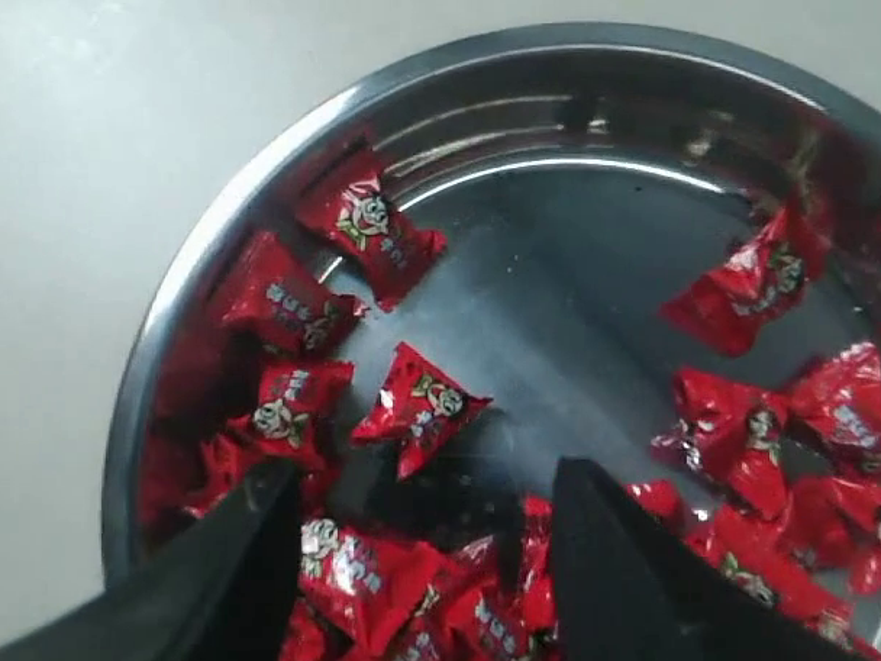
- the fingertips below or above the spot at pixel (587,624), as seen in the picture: Above.
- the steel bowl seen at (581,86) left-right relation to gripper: Right.
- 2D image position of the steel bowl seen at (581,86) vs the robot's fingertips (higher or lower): Higher.
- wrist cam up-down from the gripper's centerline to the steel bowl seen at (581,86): Up by 2.5 inches.
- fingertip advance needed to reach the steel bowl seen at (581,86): 4.2 inches.
